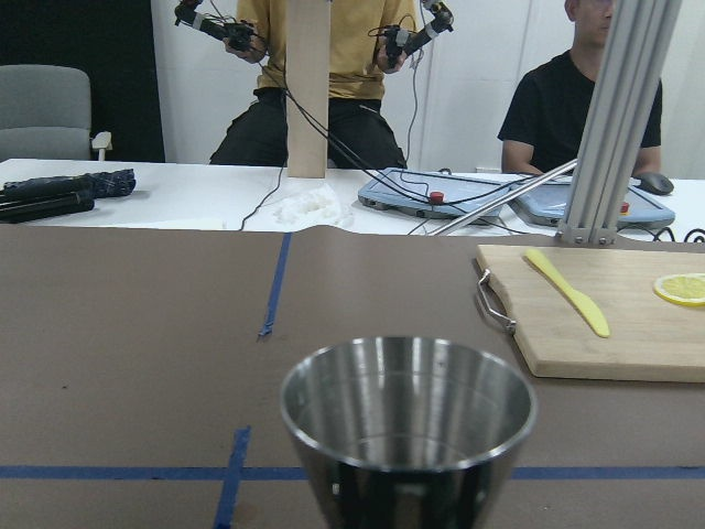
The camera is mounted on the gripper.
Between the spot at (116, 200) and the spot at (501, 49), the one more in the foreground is the spot at (116, 200).
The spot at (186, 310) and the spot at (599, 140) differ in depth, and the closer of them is the spot at (186, 310).
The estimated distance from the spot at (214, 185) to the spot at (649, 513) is 1055 mm.
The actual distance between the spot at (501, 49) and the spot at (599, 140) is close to 1996 mm.
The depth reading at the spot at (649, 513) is 312 mm.
